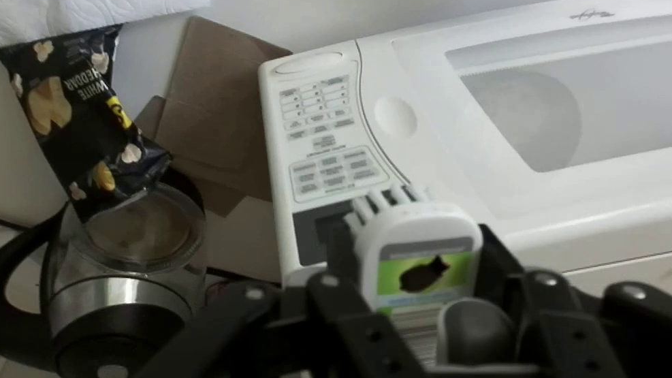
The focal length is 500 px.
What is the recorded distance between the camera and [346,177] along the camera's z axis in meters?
0.347

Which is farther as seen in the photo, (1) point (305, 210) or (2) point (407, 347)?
(1) point (305, 210)

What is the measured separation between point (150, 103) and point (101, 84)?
9.5cm

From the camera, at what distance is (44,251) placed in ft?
1.738

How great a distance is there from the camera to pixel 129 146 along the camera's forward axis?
17.44 inches

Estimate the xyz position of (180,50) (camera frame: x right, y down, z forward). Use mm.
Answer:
(-153, -137, 489)

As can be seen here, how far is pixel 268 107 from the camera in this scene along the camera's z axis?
433mm

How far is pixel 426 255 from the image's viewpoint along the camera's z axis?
5.92 inches

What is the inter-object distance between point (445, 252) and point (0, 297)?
469 mm

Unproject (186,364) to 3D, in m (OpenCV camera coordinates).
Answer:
(-0.028, 0.033, 0.093)

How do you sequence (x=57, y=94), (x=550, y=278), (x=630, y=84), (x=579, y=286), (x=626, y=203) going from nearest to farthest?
(x=550, y=278)
(x=626, y=203)
(x=579, y=286)
(x=57, y=94)
(x=630, y=84)

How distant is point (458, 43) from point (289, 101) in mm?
167

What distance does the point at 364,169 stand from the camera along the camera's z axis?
35.1cm

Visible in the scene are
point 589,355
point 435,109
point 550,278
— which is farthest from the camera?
point 435,109

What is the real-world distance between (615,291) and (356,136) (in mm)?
271

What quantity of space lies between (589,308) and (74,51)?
0.437 m

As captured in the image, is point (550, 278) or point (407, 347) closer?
point (407, 347)

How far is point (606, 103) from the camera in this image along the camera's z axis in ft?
1.658

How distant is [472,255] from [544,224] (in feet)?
0.518

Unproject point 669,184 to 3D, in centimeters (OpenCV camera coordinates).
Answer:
(19.9, -0.2, 30.8)

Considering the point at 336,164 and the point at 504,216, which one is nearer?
the point at 504,216

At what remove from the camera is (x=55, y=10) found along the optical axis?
0.421 m

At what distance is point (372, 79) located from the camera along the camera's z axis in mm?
437
